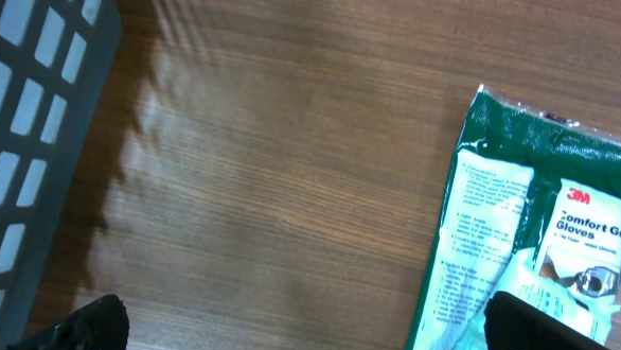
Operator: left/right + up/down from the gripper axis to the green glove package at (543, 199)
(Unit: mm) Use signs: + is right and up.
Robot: [160, -35]
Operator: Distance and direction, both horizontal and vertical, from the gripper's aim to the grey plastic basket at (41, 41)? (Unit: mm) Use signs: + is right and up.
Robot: [-128, 65]
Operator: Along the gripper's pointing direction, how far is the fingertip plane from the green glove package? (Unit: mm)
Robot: 135
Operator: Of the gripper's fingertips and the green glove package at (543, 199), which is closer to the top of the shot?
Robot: the green glove package at (543, 199)
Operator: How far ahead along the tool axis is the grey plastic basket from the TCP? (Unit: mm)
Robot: 109
